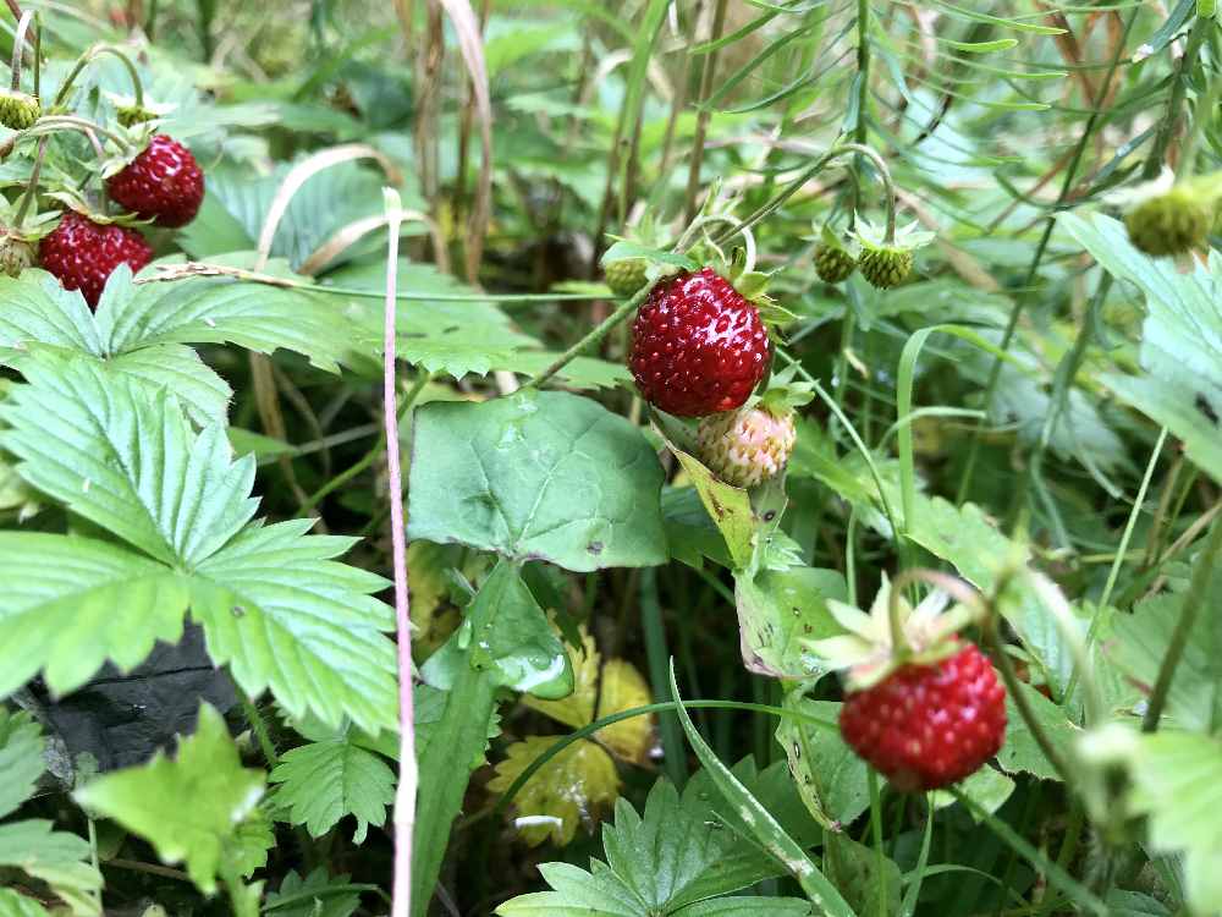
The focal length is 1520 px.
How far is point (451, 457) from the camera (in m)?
0.148
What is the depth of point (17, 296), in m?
0.146
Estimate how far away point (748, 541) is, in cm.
14.4
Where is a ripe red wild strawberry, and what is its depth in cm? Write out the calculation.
Pixel: (929, 721)
Opposite edges: (849, 745), (1005, 696)
Size in pixels = sqrt((1005 - 849)**2 + (745 - 696)**2) = 164 px
True size ~ 1.2 cm
Distance = focal length * true size / size in pixels = 1520 * 1.2 / 164 = 11.1 cm
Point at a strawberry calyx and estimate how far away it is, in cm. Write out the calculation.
Pixel: (892, 635)
Opposite edges: (815, 654), (979, 613)
Size in pixels = sqrt((979 - 815)**2 + (654 - 613)**2) = 169 px
True size ~ 1.3 cm
Distance = focal length * true size / size in pixels = 1520 * 1.3 / 169 = 11.7 cm
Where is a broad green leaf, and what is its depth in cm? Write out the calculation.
Pixel: (538, 482)
Opposite edges: (413, 452), (658, 506)
Size in pixels = sqrt((658 - 413)**2 + (506 - 452)**2) = 251 px
True size ~ 2.4 cm
Distance = focal length * true size / size in pixels = 1520 * 2.4 / 251 = 14.5 cm
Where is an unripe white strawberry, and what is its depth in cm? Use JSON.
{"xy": [747, 444], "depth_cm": 14.5}
